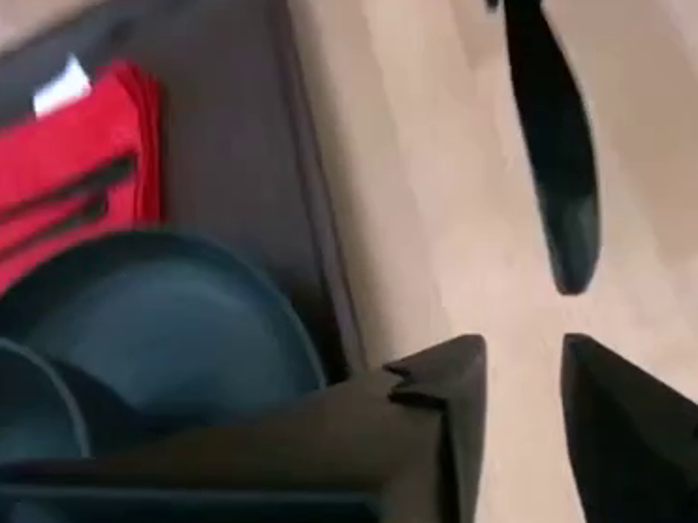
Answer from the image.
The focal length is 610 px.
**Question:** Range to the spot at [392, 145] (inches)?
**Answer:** 12.2 in, roughly.

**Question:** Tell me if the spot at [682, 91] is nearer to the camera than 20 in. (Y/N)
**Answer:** Y

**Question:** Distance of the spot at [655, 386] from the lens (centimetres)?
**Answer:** Its depth is about 7.8 cm.

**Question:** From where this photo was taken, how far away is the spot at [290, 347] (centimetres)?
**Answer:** I'd estimate 27.2 cm.

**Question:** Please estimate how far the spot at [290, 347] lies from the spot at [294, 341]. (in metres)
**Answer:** 0.004 m

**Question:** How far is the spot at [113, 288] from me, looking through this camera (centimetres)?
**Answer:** I'd estimate 33.9 cm.

